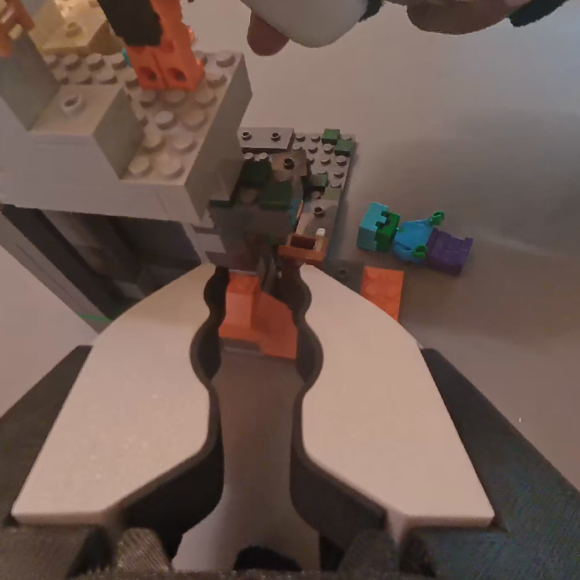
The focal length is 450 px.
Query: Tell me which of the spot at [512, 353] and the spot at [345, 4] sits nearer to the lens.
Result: the spot at [345, 4]
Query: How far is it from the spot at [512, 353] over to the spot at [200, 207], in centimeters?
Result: 12.6 centimetres
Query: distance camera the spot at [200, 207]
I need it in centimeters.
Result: 10.7 centimetres
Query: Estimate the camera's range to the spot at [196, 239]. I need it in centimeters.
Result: 13.3 centimetres
